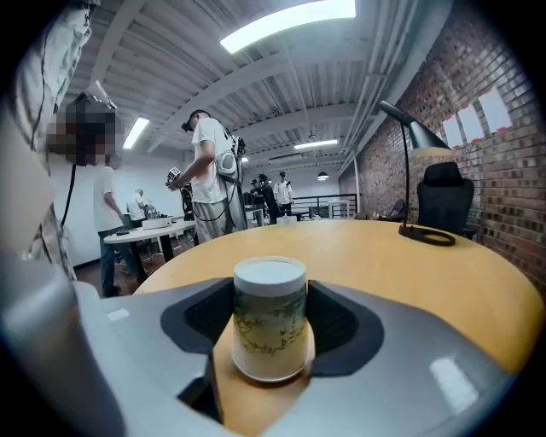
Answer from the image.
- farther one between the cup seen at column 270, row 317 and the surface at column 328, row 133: The surface at column 328, row 133.
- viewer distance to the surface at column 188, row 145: 3.11 m.
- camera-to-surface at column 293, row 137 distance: 3.68 m.
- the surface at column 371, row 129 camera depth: 2.26 m.
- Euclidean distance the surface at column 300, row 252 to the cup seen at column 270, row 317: 0.28 m.
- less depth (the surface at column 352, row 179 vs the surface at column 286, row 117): The surface at column 286, row 117.
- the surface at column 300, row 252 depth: 0.34 m.
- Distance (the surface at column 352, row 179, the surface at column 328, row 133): 1.98 m.
